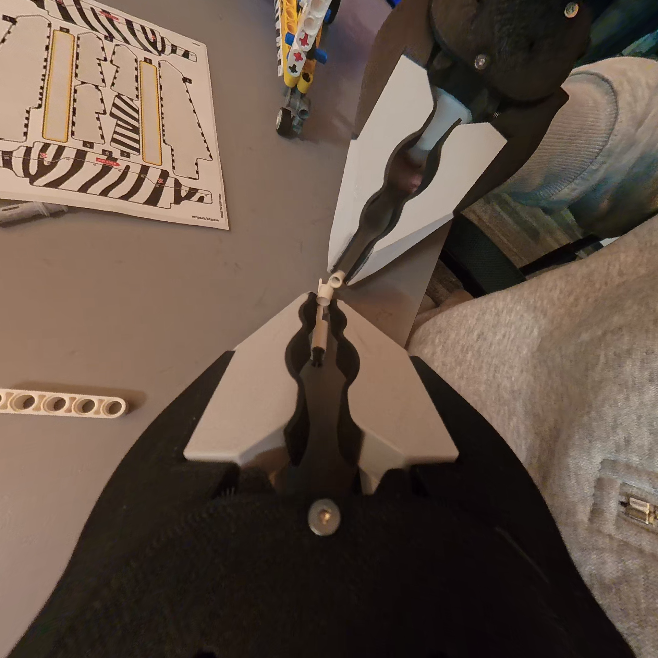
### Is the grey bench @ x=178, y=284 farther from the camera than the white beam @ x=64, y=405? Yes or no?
Yes.

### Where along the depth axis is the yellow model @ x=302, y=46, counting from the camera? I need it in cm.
13.3 cm.

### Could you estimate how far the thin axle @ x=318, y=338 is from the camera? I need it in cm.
13.7 cm.

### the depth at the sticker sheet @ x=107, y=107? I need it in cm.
14.0 cm.

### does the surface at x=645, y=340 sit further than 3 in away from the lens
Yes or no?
Yes.

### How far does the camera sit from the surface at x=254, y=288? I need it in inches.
5.8 in.

